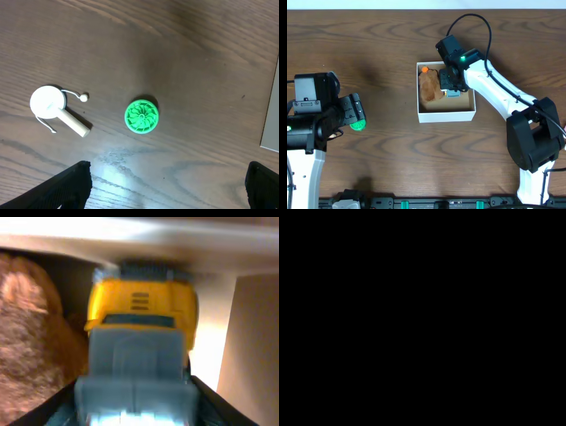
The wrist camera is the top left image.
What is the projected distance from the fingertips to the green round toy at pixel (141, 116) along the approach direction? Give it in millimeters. 179 mm.
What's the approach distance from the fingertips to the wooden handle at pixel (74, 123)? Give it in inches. 6.8 in.
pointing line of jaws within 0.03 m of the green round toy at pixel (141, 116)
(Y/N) N.
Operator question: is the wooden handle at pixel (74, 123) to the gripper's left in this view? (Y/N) Y.
